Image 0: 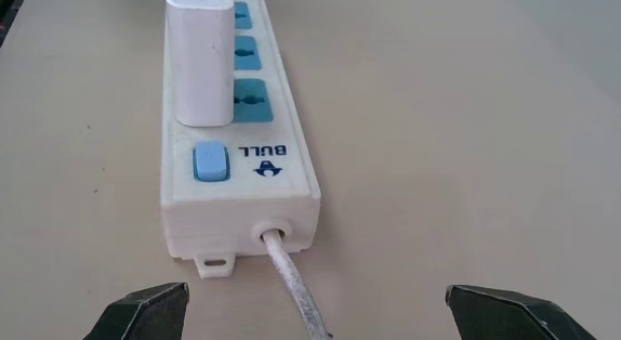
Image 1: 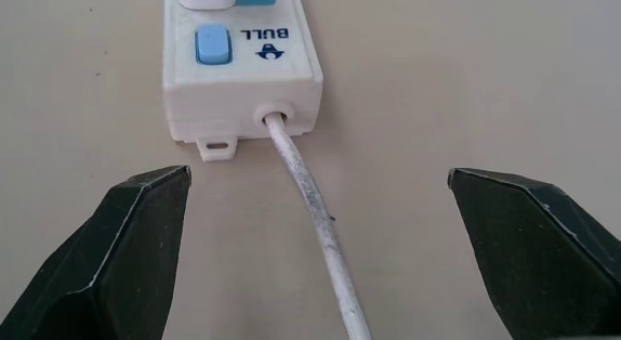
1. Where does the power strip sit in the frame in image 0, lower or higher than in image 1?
Lower
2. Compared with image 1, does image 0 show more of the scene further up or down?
Up
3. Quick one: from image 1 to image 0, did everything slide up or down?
Down
